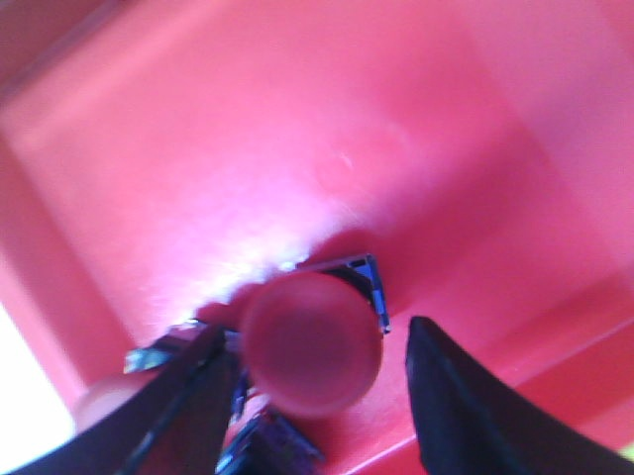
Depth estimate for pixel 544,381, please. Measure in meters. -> Depth: 0.191 m.
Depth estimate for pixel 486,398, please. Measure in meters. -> Depth: 0.079 m.
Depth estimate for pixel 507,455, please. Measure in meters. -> Depth: 0.064 m.
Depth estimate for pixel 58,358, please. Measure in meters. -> Depth: 0.191 m.
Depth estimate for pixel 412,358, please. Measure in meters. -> Depth: 0.109 m.
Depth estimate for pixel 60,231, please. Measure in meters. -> Depth: 0.212 m.
